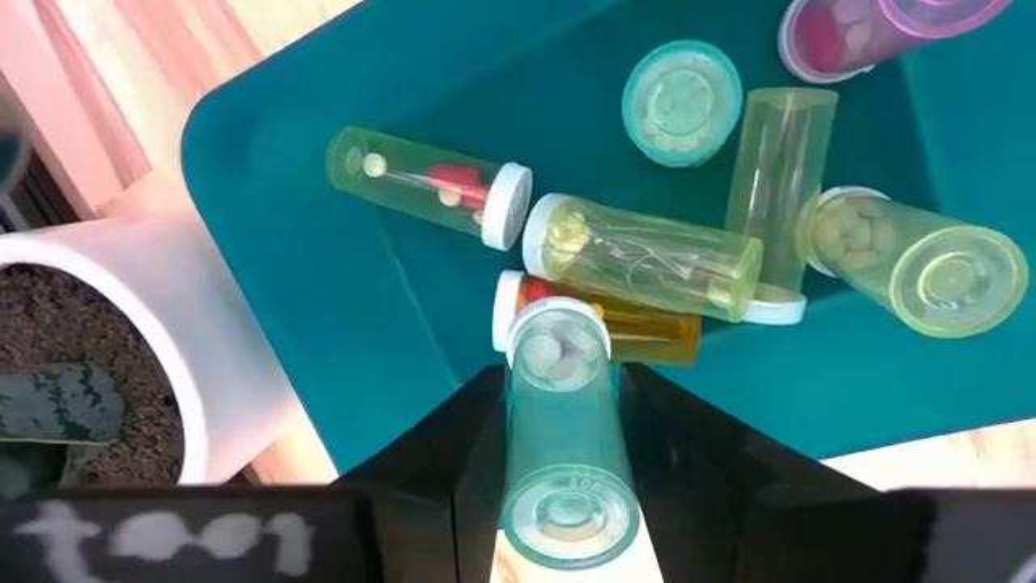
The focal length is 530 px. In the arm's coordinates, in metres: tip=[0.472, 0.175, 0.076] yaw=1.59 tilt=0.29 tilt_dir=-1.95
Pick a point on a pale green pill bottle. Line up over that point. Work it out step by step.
Pale green pill bottle: pixel (559, 428)
Going straight down, the gripper lands at: (570, 388)
Offset right in the picture ≈ 0.002 m
Offset up in the picture ≈ 0.002 m
Picture right, in the arm's axes = (cos(yaw), sin(yaw)) = (cos(1.59), sin(1.59)) = (-0.019, 1.000)
Picture up, in the arm's axes = (-sin(yaw), cos(yaw)) = (-1.000, -0.019)
Move = offset right × picture right + offset up × picture up = 0.002 × (-0.019, 1.000) + 0.002 × (-1.000, -0.019) = (-0.002, 0.002) m
New position = tip + move = (0.472, 0.175) + (-0.002, 0.002) = (0.470, 0.177) m
Length of the move = √((-0.002)² + 0.002²) = 0.003 m
Lined up to begin with (within 0.02 m)? 0.003 < 0.02, so yes
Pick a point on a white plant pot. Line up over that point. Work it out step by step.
White plant pot: pixel (97, 347)
Going straight down, the gripper lands at: (570, 388)
Offset right in the picture ≈ -0.135 m
Offset up in the picture ≈ -0.003 m
Picture right, in the arm's axes = (cos(yaw), sin(yaw)) = (cos(1.59), sin(1.59)) = (-0.019, 1.000)
Picture up, in the arm's axes = (-sin(yaw), cos(yaw)) = (-1.000, -0.019)
Move = offset right × picture right + offset up × picture up = -0.135 × (-0.019, 1.000) + (-0.003) × (-1.000, -0.019) = (0.006, -0.135) m
New position = tip + move = (0.472, 0.175) + (0.006, -0.135) = (0.478, 0.040) m
Length of the move = √(0.006² + (-0.135)²) = 0.135 m
Lined up to begin with (within 0.02 m)? 0.135 ≥ 0.02, so no
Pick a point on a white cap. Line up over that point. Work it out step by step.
White cap: pixel (507, 206)
Going straight down, the gripper lands at: (570, 388)
Offset right in the picture ≈ -0.027 m
Offset up in the picture ≈ 0.034 m
Picture right, in the arm's axes = (cos(yaw), sin(yaw)) = (cos(1.59), sin(1.59)) = (-0.019, 1.000)
Picture up, in the arm's axes = (-sin(yaw), cos(yaw)) = (-1.000, -0.019)
Move = offset right × picture right + offset up × picture up = -0.027 × (-0.019, 1.000) + 0.034 × (-1.000, -0.019) = (-0.033, -0.028) m
New position = tip + move = (0.472, 0.175) + (-0.033, -0.028) = (0.439, 0.147) m
Length of the move = √((-0.033)² + (-0.028)²) = 0.043 m
Lined up to begin with (within 0.02 m)? 0.043 ≥ 0.02, so no
